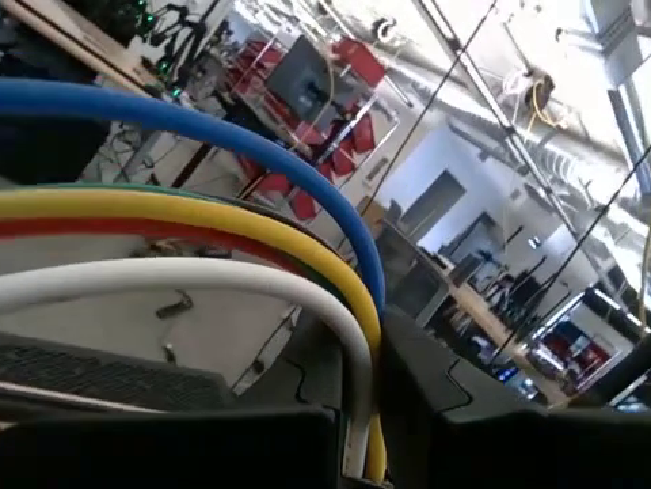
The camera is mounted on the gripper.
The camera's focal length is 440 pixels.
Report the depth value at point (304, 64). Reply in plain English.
The range from the camera to point (304, 64) is 112.8 in.
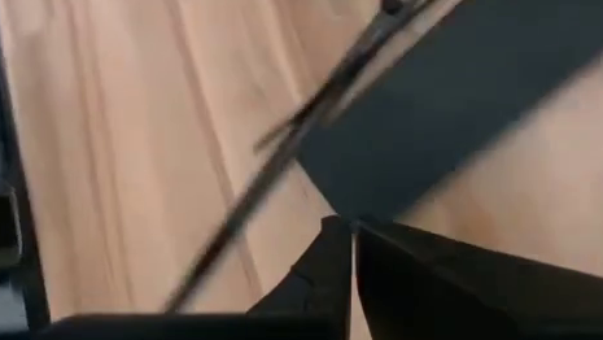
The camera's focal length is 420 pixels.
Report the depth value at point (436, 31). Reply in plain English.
The range from the camera to point (436, 31) is 6.6 in.
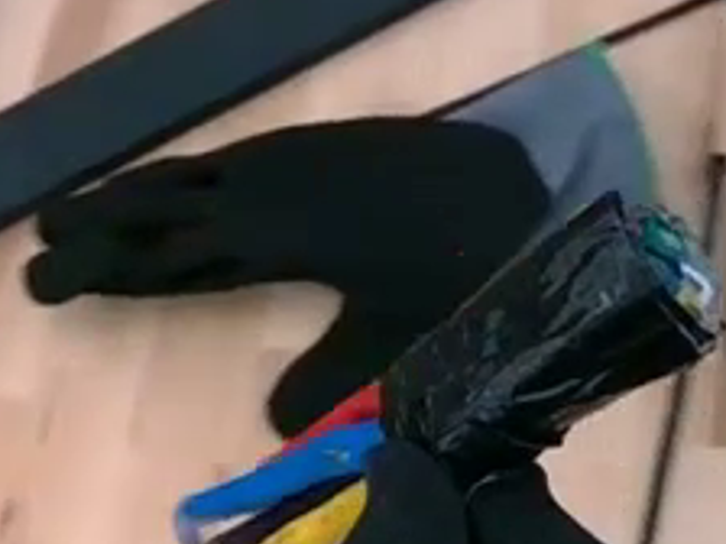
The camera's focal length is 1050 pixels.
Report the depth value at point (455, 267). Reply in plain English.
The range from the camera to point (455, 267) is 15.0 in.
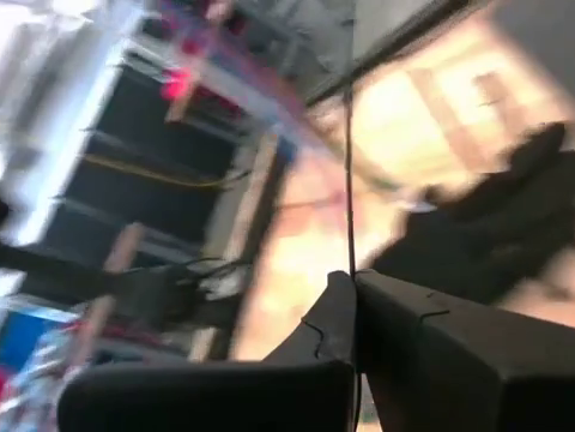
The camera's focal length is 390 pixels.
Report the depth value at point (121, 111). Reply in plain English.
The range from the camera to point (121, 111) is 163.9 in.
